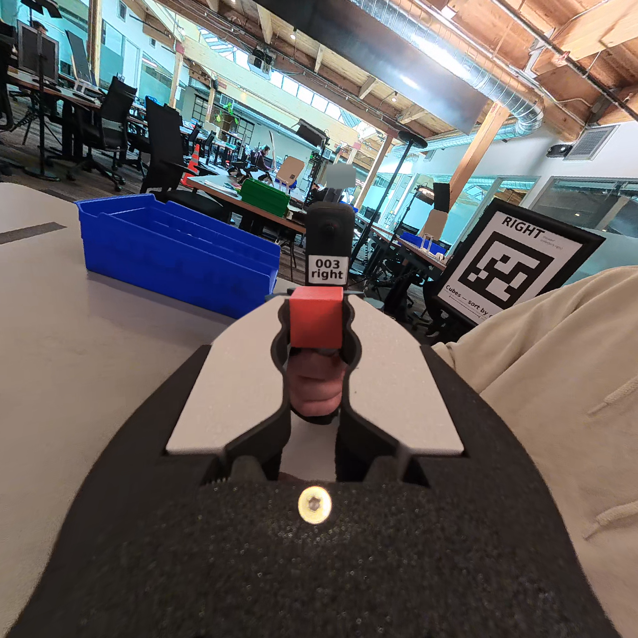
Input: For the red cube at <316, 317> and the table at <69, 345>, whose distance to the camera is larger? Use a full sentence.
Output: Looking at the red cube at <316, 317> and the table at <69, 345>, the one further back is the table.
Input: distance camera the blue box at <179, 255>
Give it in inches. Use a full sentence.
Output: Looking through the camera, the blue box at <179, 255> is about 15.9 in away.
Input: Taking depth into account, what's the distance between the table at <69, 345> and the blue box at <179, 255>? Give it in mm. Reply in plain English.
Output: Straight-line distance, the table at <69, 345> to the blue box at <179, 255>: 178 mm.
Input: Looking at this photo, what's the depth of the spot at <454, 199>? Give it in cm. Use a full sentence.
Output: Seen from the camera, the spot at <454, 199> lies at a depth of 387.6 cm.
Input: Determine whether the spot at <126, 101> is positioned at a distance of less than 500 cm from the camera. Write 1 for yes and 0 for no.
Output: 1
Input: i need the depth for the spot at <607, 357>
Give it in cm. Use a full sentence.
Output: The spot at <607, 357> appears at a camera distance of 30.8 cm.
